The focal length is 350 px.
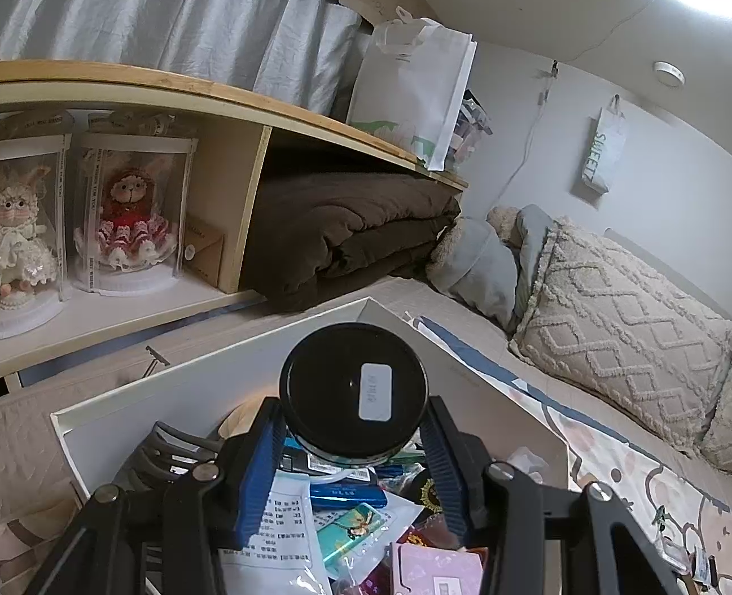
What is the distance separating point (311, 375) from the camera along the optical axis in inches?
4.20

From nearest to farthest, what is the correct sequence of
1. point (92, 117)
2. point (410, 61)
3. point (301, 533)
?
point (301, 533)
point (92, 117)
point (410, 61)

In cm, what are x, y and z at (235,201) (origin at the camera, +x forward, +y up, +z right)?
(43.4, 13.2, -17.5)

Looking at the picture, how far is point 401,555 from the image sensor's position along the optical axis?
15.6cm

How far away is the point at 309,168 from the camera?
63.9 cm

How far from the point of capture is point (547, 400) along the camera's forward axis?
1.781 feet

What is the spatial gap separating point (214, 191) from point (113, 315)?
0.721 feet

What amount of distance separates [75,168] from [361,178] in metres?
0.496

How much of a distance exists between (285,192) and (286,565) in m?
0.501

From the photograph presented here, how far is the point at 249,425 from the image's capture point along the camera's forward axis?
23.5cm

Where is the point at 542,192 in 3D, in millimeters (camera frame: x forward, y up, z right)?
(1130, 394, 656)

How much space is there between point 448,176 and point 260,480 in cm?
108.6

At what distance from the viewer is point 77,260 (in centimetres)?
34.3

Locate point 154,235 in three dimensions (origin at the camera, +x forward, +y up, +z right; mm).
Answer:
(424, 93, -299)

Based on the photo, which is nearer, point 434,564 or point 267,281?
point 434,564

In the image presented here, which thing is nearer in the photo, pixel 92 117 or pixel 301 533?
pixel 301 533

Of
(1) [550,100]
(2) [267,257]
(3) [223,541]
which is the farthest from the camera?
(1) [550,100]

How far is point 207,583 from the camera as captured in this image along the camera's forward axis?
3.9 cm

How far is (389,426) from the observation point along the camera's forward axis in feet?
0.321

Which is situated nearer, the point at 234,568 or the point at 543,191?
the point at 234,568

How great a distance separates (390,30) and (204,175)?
0.597 meters

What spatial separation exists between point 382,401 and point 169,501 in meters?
0.068

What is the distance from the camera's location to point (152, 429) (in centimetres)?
16.5
